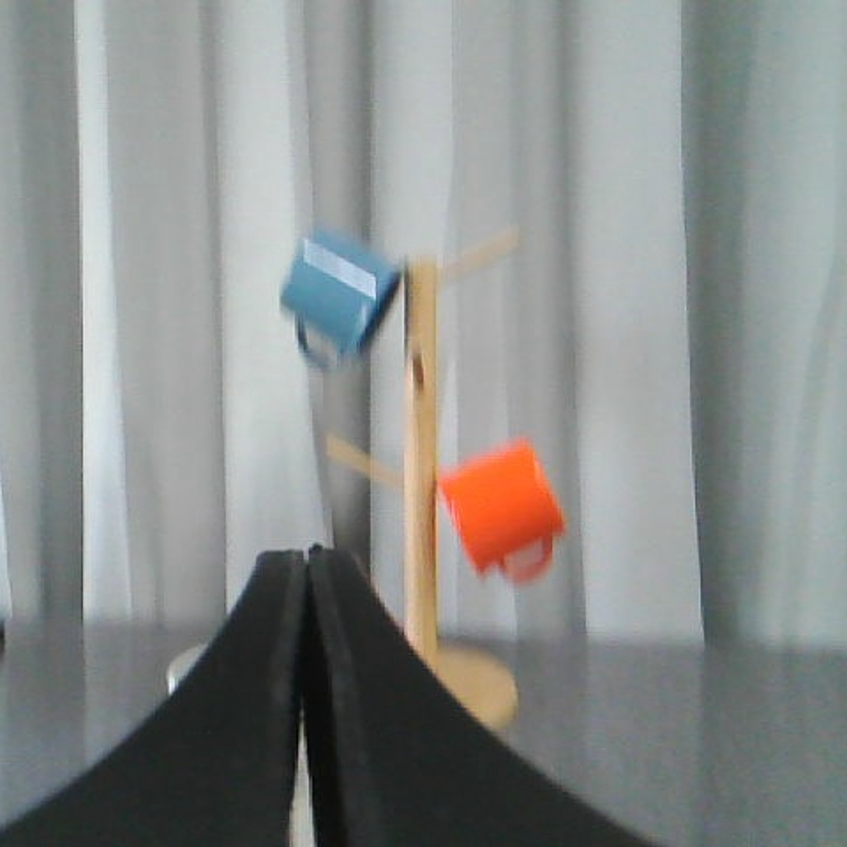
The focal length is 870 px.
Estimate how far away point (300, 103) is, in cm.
75.0
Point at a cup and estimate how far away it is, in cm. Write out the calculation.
Pixel: (507, 516)
Endpoints: (480, 455), (534, 578)
Apparent size = sqrt((534 - 480)^2 + (578 - 455)^2) = 134 px
Actual size ≈ 9.8 cm
Distance from the camera = focal length * actual size / apparent size = 870 * 9.8 / 134 = 63.6 cm
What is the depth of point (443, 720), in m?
0.07
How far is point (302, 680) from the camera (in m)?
0.10
